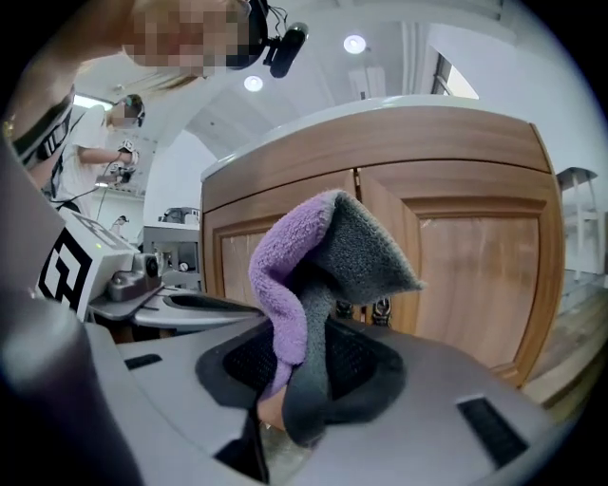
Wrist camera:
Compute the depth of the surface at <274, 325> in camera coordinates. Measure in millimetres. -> Roughly 82 mm
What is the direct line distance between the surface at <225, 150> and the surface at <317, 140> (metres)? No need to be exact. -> Roughly 5.85 m
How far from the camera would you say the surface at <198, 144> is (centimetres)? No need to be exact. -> Roughly 280 cm
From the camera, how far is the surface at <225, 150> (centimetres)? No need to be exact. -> Roughly 415 cm
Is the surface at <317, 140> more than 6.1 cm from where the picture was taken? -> Yes
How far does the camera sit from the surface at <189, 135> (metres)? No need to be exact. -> Roughly 2.48 m
